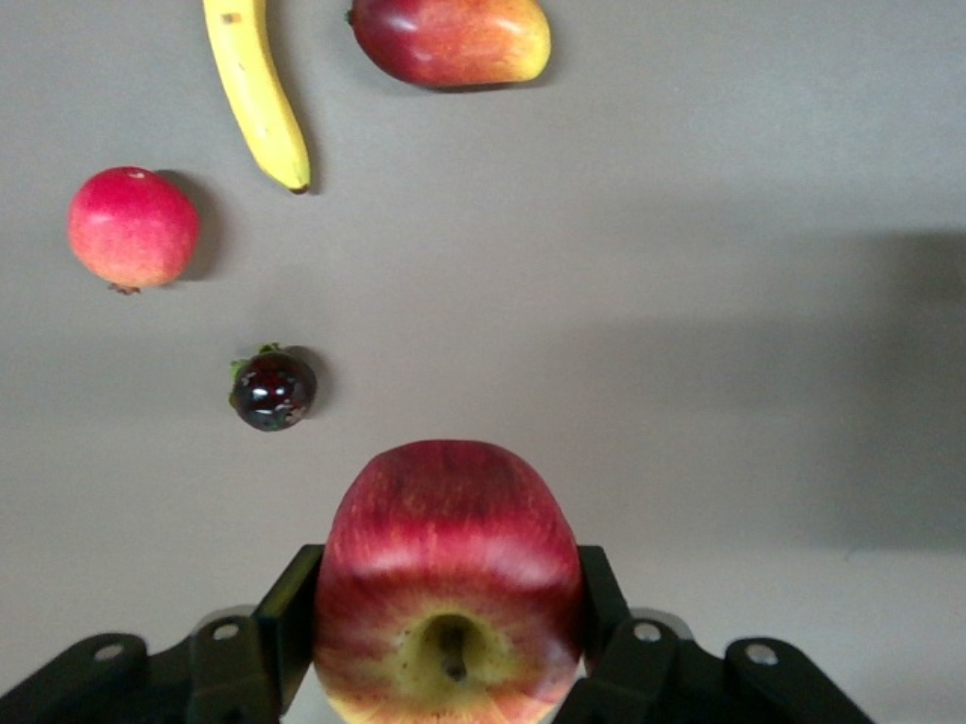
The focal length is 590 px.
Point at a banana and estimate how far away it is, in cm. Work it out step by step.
Pixel: (260, 104)
Opposite edges: (229, 102), (280, 89)
Apparent size = sqrt((280 - 229)^2 + (102 - 89)^2) = 53 px
Actual size ≈ 3.3 cm
Depth = focal length * actual size / apparent size = 590 * 3.3 / 53 = 36.7 cm
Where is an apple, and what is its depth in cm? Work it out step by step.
Pixel: (450, 587)
Opposite edges: (317, 582), (581, 582)
Apparent size = 581 - 317 = 264 px
Actual size ≈ 6.0 cm
Depth = focal length * actual size / apparent size = 590 * 6.0 / 264 = 13.4 cm
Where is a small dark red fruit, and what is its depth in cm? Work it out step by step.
Pixel: (273, 392)
Opposite edges: (237, 413), (307, 363)
Apparent size = sqrt((307 - 237)^2 + (413 - 363)^2) = 86 px
Actual size ≈ 6.1 cm
Depth = focal length * actual size / apparent size = 590 * 6.1 / 86 = 41.8 cm
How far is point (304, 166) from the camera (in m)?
0.395
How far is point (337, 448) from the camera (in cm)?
48.9
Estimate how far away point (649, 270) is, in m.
0.430
